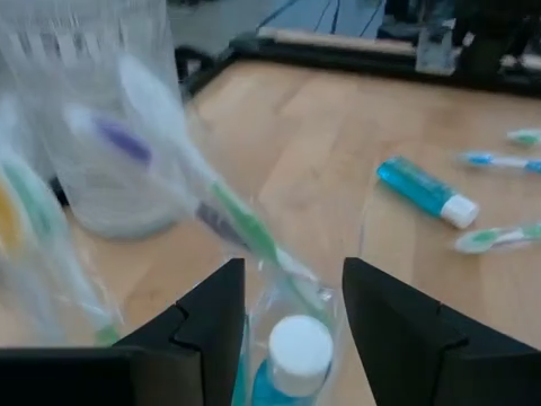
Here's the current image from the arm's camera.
For a student exercise: find the displacement, in the gripper frame, from the fingertips to the blue toothpaste tube near x=298, y=345. 0.3 cm right, 3.2 cm down, 0.5 cm forward
